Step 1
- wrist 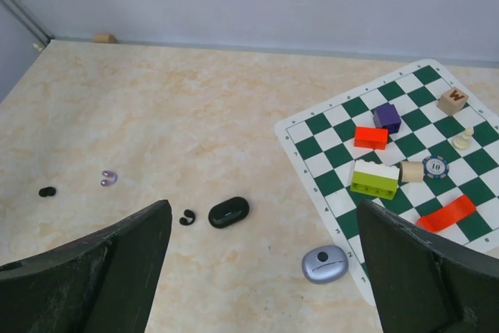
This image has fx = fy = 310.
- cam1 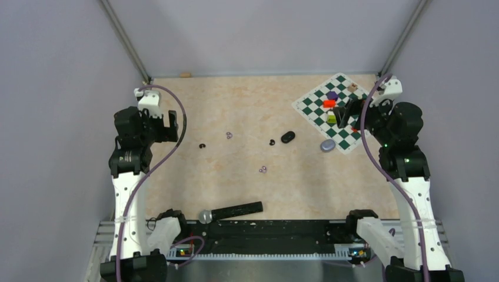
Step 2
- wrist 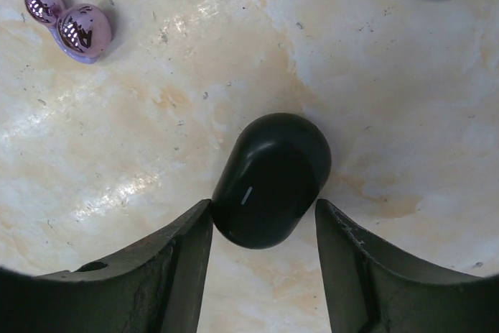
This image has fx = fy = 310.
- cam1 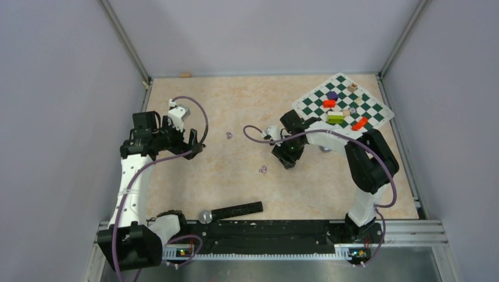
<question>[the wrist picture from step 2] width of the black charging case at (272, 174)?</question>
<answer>3.9 cm</answer>
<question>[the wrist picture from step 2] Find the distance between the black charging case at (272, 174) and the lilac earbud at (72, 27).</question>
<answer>8.8 cm</answer>
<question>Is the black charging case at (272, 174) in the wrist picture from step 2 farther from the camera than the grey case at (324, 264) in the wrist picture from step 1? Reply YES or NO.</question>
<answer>NO</answer>
